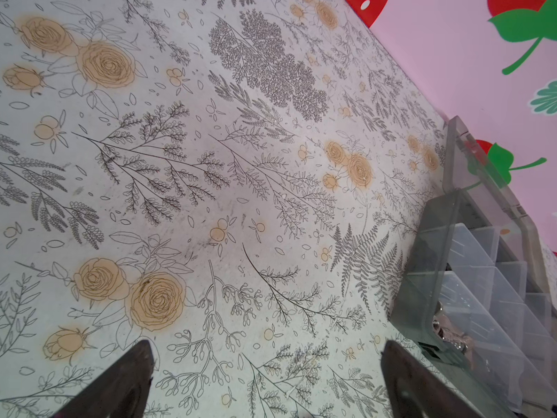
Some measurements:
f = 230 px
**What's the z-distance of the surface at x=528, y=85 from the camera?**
404 millimetres.

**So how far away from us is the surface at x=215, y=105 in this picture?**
232 millimetres.

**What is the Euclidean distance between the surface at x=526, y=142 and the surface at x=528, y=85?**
109 millimetres.

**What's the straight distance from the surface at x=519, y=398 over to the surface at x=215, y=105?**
439 millimetres.

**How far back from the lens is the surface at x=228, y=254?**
204 millimetres.

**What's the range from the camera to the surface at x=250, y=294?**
204 millimetres.

